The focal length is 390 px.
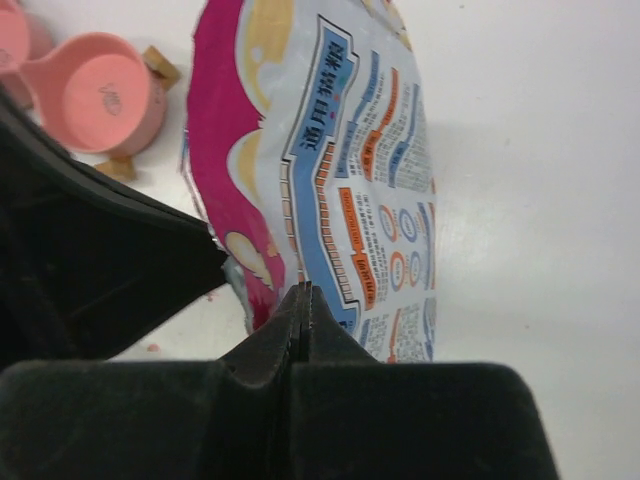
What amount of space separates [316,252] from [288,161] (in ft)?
0.151

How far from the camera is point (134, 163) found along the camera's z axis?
1.500ft

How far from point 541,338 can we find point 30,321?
0.443 metres

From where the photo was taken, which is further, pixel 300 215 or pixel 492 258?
pixel 492 258

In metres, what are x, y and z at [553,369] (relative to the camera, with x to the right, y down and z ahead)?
(0.244, 0.135, 0.411)

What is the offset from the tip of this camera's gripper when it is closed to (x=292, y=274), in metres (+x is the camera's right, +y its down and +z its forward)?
(-0.008, -0.005, 0.033)

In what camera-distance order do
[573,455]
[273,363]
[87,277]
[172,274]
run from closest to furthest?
1. [273,363]
2. [87,277]
3. [172,274]
4. [573,455]

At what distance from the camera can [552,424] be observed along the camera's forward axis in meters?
0.411

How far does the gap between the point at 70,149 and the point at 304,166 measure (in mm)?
341

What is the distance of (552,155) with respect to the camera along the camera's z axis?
41.4 centimetres

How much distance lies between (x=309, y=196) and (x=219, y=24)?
8.5cm

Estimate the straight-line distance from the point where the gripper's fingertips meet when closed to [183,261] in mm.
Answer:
51

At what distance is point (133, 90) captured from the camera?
43.2 cm

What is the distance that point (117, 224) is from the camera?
0.133 metres

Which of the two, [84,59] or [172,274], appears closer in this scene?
[172,274]

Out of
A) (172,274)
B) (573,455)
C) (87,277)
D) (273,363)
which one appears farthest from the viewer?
(573,455)

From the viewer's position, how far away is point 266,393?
46mm

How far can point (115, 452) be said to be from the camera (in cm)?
3.0

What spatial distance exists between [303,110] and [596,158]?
376mm

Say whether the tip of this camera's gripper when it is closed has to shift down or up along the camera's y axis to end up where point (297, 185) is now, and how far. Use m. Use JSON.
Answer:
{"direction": "up", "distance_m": 0.047}

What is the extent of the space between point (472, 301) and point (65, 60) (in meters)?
0.512

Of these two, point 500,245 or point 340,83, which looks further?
point 500,245

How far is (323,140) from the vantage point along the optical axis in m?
0.200

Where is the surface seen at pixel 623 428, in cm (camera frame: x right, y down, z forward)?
(31.3, 19.4, 40.4)

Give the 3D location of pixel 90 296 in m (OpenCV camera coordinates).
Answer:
(-0.080, 0.019, 0.134)

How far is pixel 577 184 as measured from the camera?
1.351ft

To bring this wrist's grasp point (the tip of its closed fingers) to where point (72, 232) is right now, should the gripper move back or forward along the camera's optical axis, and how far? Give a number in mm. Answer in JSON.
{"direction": "back", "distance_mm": 25}
